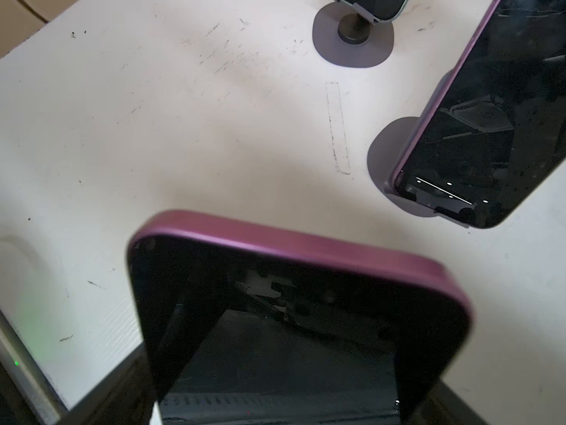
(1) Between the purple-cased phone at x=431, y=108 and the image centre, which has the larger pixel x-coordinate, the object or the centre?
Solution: The object
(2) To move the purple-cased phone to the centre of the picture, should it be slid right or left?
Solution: Left
